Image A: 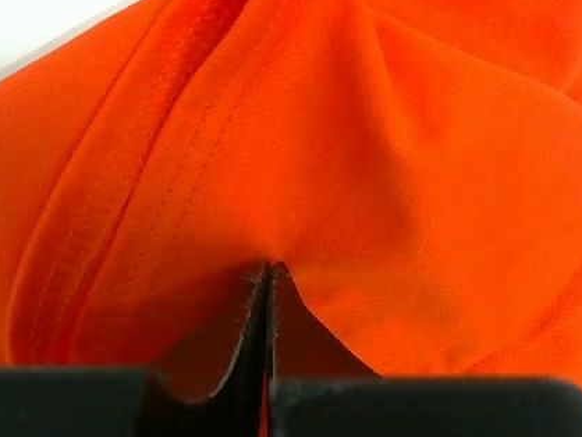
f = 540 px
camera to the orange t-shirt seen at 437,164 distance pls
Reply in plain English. 148 millimeters or so.
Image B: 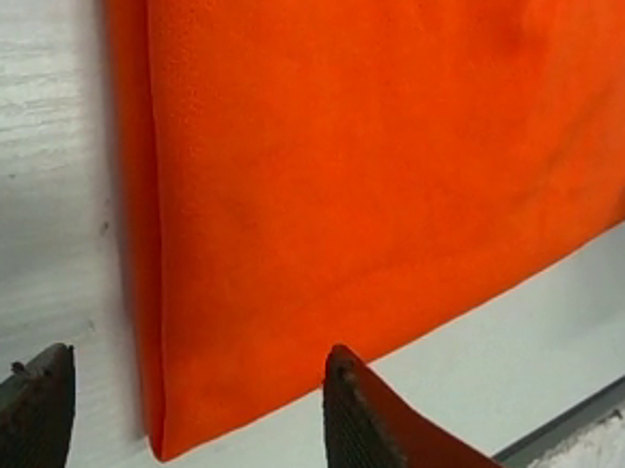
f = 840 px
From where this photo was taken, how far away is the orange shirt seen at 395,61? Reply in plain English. Roughly 207 millimeters from the viewpoint.
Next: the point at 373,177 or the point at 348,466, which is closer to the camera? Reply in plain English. The closer one is the point at 348,466.
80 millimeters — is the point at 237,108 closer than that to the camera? no
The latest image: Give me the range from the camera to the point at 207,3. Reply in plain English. Close to 163 millimeters.
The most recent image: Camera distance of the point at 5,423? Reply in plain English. That's 103 millimeters.
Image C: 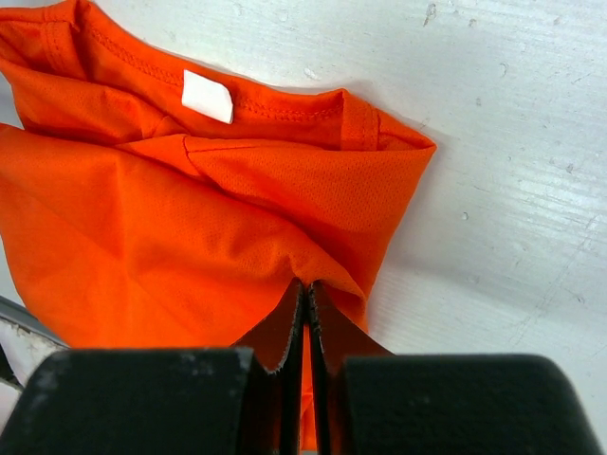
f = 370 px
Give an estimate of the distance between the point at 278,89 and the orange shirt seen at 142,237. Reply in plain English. I'd say 89 millimeters.
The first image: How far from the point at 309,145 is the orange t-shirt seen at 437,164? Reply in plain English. They're about 36 millimeters apart.
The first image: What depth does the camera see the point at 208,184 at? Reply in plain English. 133 millimeters or so.
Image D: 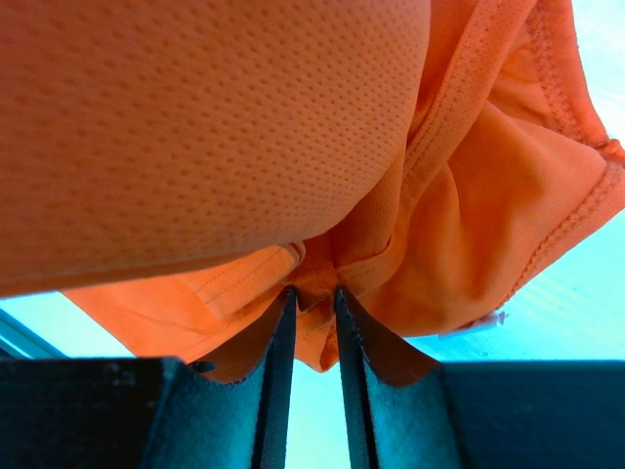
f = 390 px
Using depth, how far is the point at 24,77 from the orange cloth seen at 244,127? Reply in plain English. I'd say 32 millimeters.
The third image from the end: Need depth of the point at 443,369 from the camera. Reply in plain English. 285 millimeters from the camera.
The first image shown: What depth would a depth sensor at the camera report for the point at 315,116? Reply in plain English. It's 143 millimeters away.
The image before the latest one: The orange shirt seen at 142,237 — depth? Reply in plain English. I'd say 169 millimeters.
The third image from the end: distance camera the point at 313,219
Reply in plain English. Somewhere near 203 millimeters.
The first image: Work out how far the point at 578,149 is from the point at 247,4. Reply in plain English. roughly 106 millimeters
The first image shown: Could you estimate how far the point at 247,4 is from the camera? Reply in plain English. About 133 millimeters from the camera.
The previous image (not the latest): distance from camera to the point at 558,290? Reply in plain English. Roughly 155 millimeters.
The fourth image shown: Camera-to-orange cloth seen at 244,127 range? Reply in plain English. It's 70 millimeters away.
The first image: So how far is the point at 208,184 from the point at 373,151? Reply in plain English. Close to 45 millimeters.
